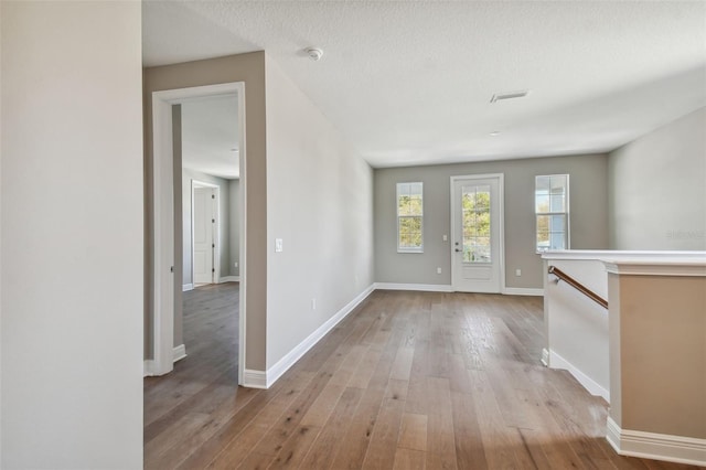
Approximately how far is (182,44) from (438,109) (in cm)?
260

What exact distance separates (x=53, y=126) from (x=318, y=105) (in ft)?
9.10

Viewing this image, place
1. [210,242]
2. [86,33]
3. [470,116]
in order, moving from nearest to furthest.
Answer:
1. [86,33]
2. [470,116]
3. [210,242]

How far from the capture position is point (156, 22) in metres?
2.10

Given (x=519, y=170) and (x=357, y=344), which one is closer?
(x=357, y=344)

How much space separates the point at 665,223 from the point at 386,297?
13.6 feet

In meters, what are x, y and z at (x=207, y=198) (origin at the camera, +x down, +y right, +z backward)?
(-0.91, -3.58, -7.76)

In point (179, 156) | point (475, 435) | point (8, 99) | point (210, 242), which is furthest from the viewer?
point (210, 242)

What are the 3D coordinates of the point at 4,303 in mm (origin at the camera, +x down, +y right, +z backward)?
(196, -988, -893)

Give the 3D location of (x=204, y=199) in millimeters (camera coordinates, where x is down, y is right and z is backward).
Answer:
(-885, -3661, -7762)

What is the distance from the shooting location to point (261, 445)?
1761 mm

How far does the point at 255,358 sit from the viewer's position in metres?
2.45

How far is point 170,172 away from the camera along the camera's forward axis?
271 centimetres

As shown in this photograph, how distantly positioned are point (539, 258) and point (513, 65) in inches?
172

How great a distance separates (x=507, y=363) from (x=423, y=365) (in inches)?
31.4

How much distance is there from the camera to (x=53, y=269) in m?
1.02

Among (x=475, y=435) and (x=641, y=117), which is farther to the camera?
(x=641, y=117)

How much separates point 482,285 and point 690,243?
3.00 meters

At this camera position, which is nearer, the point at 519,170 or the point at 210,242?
the point at 519,170

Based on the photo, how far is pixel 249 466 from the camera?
1601mm

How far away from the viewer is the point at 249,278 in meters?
2.46

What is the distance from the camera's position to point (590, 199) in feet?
18.9

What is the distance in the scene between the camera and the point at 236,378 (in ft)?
8.48
